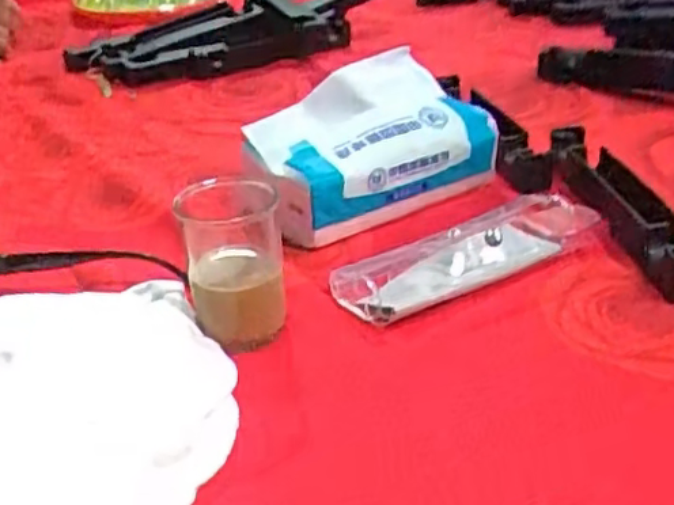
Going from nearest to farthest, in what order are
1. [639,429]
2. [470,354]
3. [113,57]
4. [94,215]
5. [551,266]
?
[639,429]
[470,354]
[551,266]
[94,215]
[113,57]

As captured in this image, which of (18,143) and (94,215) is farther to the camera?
(18,143)

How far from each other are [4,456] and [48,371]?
0.055m

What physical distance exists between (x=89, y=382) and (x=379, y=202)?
8.75 inches

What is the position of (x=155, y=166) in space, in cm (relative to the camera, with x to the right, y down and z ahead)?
(-14.8, -7.0, 63.2)

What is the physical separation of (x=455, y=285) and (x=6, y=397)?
23.8cm

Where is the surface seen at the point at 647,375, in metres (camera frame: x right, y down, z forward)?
(0.146, 0.058, 0.374)

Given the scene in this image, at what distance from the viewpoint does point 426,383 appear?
1.221ft

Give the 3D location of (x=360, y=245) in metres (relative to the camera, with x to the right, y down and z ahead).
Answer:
(0.015, -0.005, 0.505)

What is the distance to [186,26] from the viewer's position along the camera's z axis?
841 mm

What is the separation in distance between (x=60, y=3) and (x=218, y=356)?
895mm

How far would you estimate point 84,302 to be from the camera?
16.83 inches

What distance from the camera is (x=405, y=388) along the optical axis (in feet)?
1.223

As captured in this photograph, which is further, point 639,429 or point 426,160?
point 426,160

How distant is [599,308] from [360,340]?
0.416 ft

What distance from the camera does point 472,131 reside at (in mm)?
529

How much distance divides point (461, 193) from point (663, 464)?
0.824 feet

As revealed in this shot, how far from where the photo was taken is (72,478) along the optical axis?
312 millimetres

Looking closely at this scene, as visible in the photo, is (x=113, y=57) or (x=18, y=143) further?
(x=113, y=57)

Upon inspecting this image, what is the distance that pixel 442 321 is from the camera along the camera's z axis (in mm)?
415

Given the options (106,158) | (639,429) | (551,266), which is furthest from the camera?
(106,158)

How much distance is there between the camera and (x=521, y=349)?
1.270 ft

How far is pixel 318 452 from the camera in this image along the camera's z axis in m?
0.340
